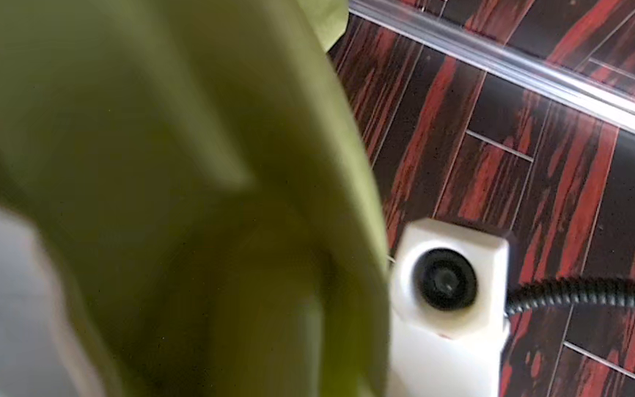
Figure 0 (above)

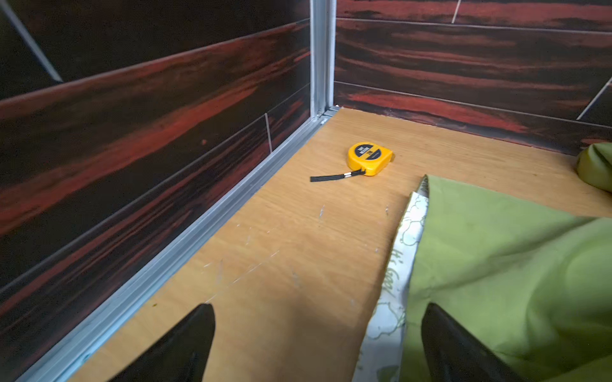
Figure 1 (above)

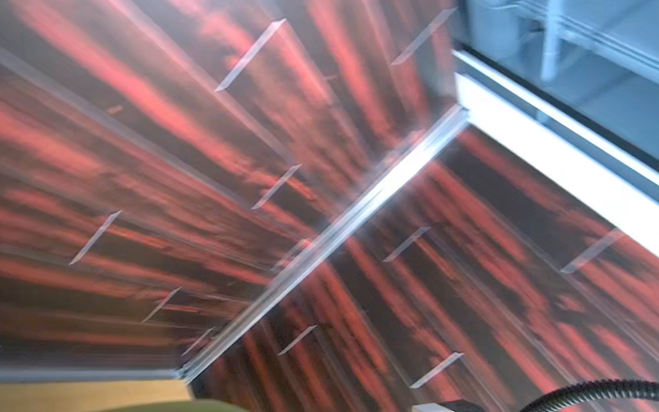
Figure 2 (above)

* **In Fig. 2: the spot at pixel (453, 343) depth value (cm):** 76
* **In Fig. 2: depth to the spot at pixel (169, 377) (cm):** 88
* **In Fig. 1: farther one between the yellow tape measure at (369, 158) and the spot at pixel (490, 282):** yellow tape measure at (369, 158)
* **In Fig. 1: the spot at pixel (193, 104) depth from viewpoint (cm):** 27
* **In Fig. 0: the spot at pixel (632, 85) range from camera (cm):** 74
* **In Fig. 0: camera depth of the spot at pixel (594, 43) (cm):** 70
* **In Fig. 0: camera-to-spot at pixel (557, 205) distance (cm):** 75
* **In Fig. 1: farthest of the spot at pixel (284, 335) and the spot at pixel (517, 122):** spot at pixel (517, 122)
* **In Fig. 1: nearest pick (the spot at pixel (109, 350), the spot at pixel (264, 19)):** spot at pixel (109, 350)
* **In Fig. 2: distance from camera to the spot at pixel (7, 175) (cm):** 38
